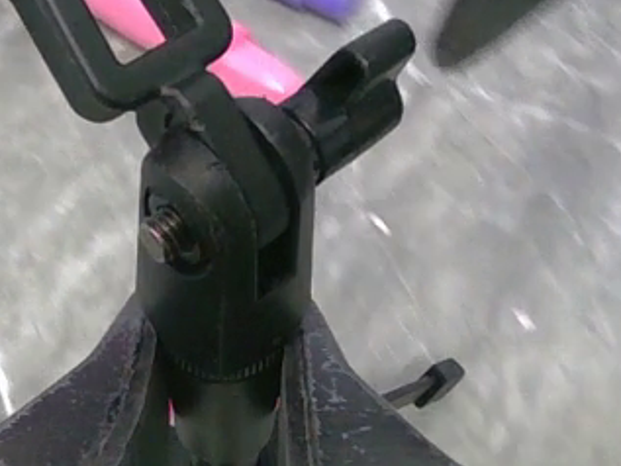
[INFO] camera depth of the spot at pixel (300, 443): 0.084 m
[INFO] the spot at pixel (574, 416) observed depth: 0.301 m
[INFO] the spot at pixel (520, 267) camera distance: 0.335 m
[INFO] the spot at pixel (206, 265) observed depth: 0.102 m
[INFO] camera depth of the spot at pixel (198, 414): 0.121 m
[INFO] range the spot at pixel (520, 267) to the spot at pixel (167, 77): 0.260 m
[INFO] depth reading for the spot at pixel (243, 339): 0.111 m
